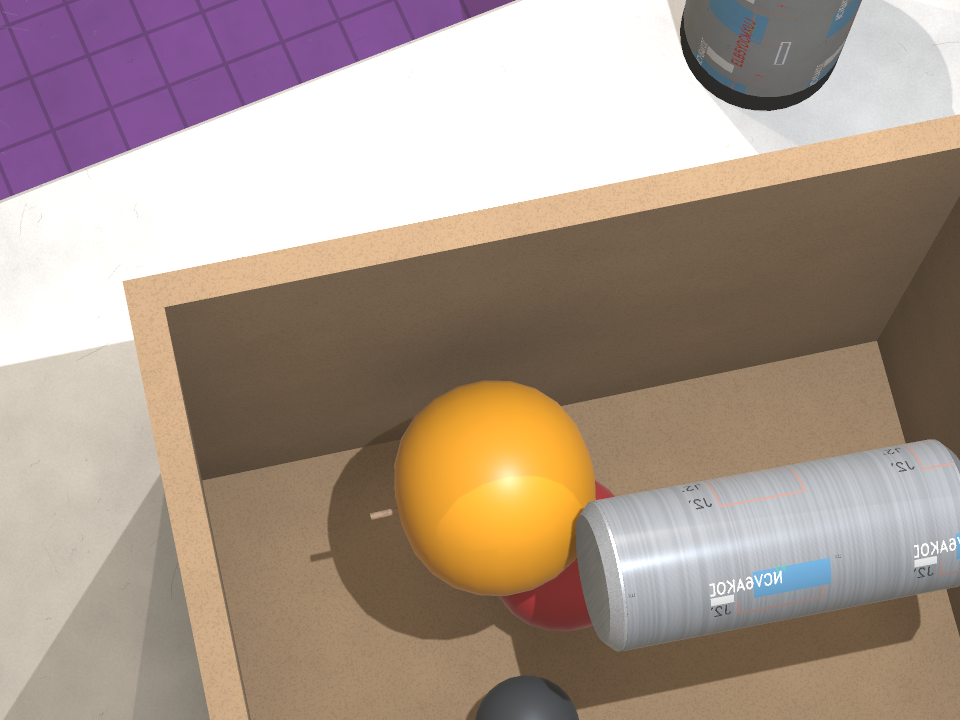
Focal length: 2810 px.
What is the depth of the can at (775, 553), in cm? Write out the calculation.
True size ≈ 5.2 cm
Edge pixels: (760, 470), (787, 618)
Apparent size = √((787 − 760)² + (618 − 470)²) = 150 px
Distance from the camera = focal length × true size / apparent size = 2810 × 5.2 / 150 = 97.4 cm
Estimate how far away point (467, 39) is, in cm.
117.2
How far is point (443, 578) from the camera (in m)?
1.005
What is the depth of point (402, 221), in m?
1.147
